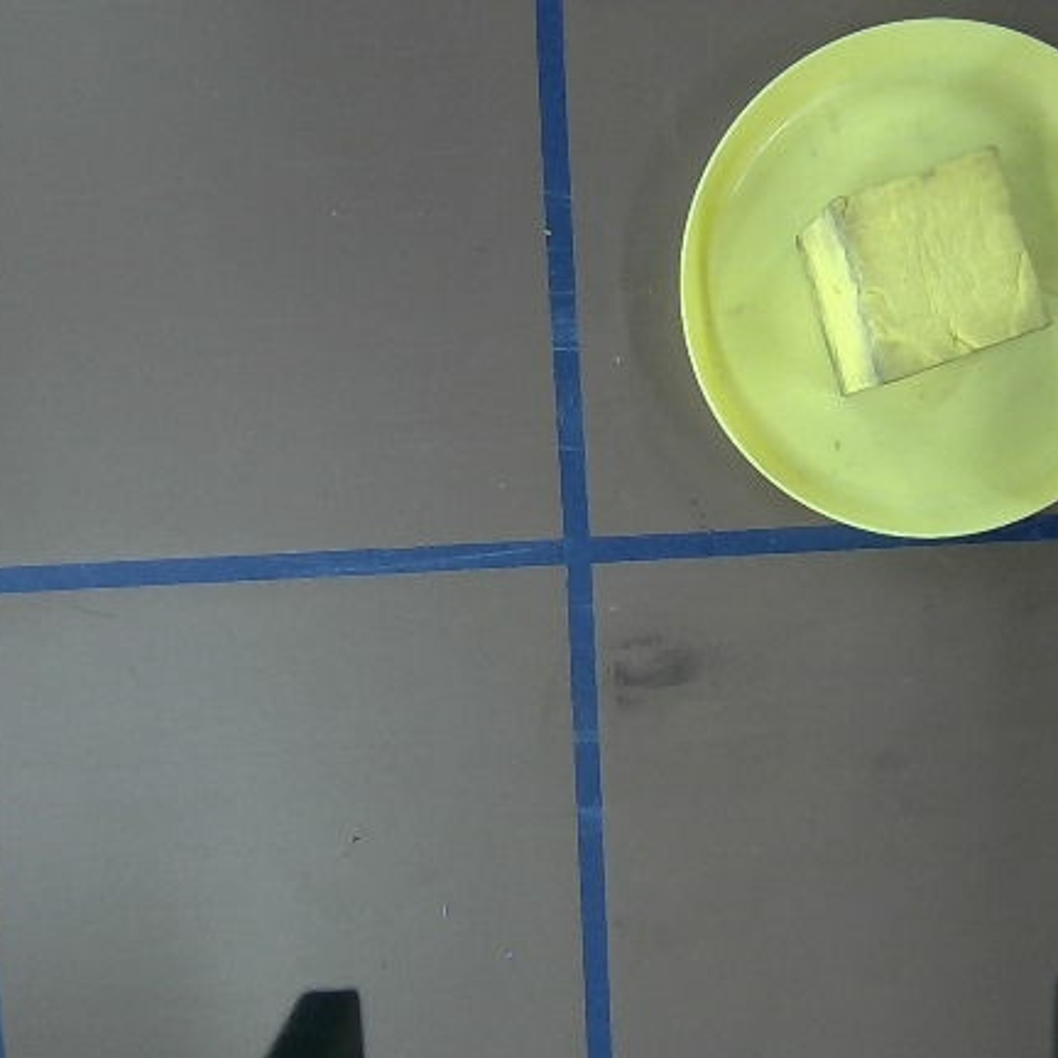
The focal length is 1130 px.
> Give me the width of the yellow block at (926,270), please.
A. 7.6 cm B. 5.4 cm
A. 7.6 cm
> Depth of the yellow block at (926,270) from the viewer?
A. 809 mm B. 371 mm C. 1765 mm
B. 371 mm
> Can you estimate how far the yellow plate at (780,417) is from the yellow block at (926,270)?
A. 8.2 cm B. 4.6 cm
A. 8.2 cm
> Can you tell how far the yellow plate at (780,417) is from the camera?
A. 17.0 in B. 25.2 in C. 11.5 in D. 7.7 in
A. 17.0 in
